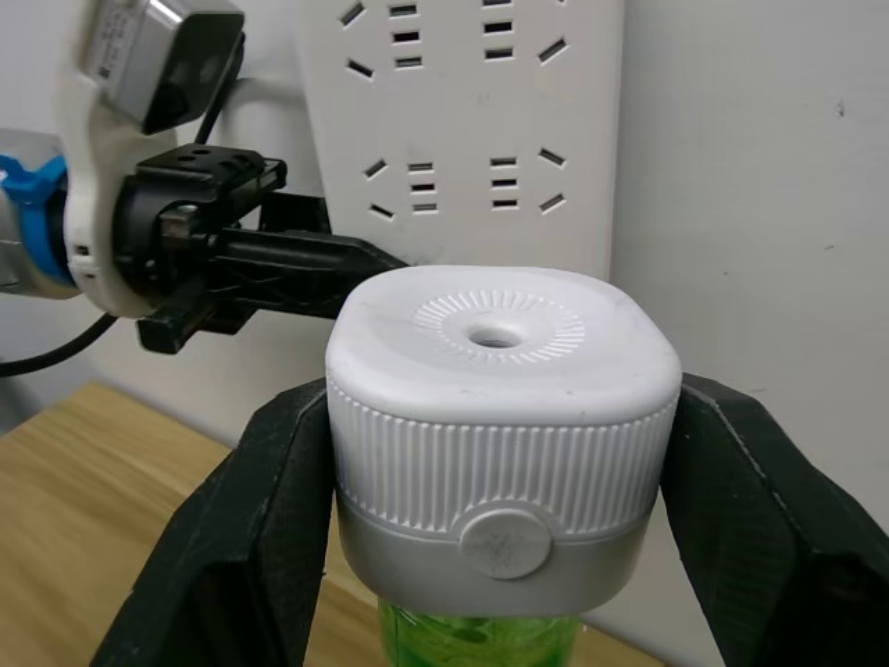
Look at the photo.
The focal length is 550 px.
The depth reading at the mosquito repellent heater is seventy-one millimetres.
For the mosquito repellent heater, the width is fifty millimetres.
